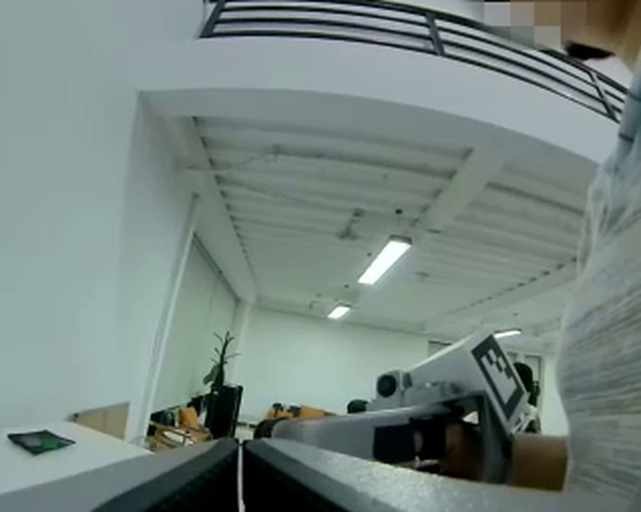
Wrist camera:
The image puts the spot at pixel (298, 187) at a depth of 2.64 meters.
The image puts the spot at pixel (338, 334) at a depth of 5.06 meters.
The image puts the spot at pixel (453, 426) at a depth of 0.16 meters.
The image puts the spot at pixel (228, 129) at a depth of 2.07 meters.
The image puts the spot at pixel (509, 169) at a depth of 2.16 meters.
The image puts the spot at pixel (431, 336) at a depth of 5.62 meters.
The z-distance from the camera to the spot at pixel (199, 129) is 2.05 meters.
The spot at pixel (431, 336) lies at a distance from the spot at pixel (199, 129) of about 5.22 meters.
